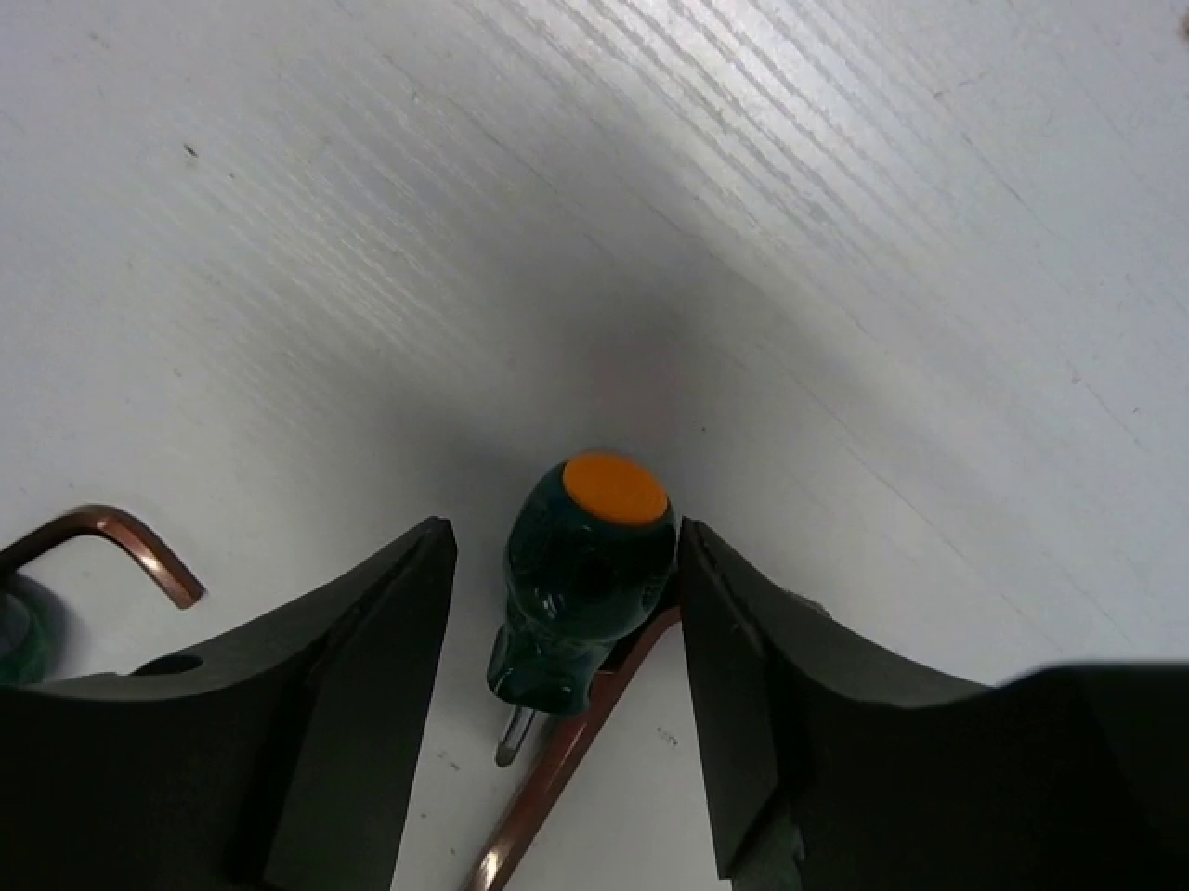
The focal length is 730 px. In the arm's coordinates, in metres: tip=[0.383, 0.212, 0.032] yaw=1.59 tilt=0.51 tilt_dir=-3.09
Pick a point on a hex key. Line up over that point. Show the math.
Hex key: at (104, 520)
Spot straight below the gripper: (564, 537)
Error right in the picture ~ -0.113 m
Error up in the picture ~ -0.008 m (measured in the arm's xy plane; from this camera angle, the point appears above the landing spot)
Picture right, in the arm's axes = (cos(yaw), sin(yaw)) = (cos(1.59), sin(1.59)) = (-0.019, 1.000)
Picture up, in the arm's axes = (-sin(yaw), cos(yaw)) = (-1.000, -0.019)
Move = error right * picture right + error up * picture up = -0.113 * (-0.019, 1.000) + (-0.008) * (-1.000, -0.019) = (0.010, -0.113) m
Goal = tip + move = (0.383, 0.212) + (0.010, -0.113) = (0.393, 0.099) m
Length of the move = sqrt(0.010**2 + (-0.113)**2) = 0.113 m
Already lined up (within 0.02 m)? 0.113 >= 0.02, so no
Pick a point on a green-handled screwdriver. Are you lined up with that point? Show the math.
Green-handled screwdriver: at (591, 542)
Spot straight below the gripper: (564, 537)
Error right in the picture ~ 0.005 m
Error up in the picture ~ 0.004 m
Picture right, in the arm's axes = (cos(yaw), sin(yaw)) = (cos(1.59), sin(1.59)) = (-0.019, 1.000)
Picture up, in the arm's axes = (-sin(yaw), cos(yaw)) = (-1.000, -0.019)
Move = error right * picture right + error up * picture up = 0.005 * (-0.019, 1.000) + 0.004 * (-1.000, -0.019) = (-0.004, 0.005) m
Goal = tip + move = (0.383, 0.212) + (-0.004, 0.005) = (0.379, 0.217) m
Length of the move = sqrt((-0.004)**2 + 0.005**2) = 0.006 m
Lined up (within 0.02 m)? 0.006 < 0.02, so yes
